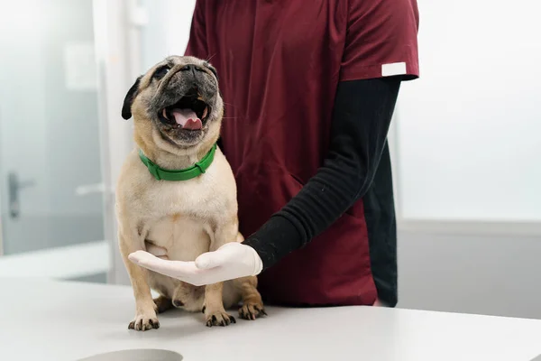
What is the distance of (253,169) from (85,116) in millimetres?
2343

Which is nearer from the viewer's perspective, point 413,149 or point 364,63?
point 364,63

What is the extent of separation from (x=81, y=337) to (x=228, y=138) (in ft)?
1.71

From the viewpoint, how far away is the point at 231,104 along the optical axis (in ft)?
4.20

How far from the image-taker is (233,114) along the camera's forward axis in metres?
1.28

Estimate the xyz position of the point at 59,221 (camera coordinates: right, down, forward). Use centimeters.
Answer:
(-112, 22, 322)

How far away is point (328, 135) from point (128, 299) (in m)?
0.57

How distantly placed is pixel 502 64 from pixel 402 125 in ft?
1.53

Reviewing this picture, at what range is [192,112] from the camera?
1062mm

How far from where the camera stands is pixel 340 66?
3.77 feet

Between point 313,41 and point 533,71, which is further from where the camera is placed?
point 533,71

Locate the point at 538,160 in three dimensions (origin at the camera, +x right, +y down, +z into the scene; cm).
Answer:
(99, -7, 224)

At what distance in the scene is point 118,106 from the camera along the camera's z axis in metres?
3.37

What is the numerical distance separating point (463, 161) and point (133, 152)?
1.66 meters

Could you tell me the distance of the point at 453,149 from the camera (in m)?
2.45

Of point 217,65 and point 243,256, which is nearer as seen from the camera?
point 243,256

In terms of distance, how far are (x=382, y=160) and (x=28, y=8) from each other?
2583 mm

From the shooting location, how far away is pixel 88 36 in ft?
11.0

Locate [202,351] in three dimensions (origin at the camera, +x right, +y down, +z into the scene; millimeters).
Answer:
(-98, 246, 877)

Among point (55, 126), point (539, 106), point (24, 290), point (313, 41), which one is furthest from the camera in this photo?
point (55, 126)

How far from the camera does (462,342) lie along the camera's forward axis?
87cm

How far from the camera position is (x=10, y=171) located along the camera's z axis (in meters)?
3.09

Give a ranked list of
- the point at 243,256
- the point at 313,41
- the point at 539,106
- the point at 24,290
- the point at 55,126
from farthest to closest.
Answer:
1. the point at 55,126
2. the point at 539,106
3. the point at 24,290
4. the point at 313,41
5. the point at 243,256
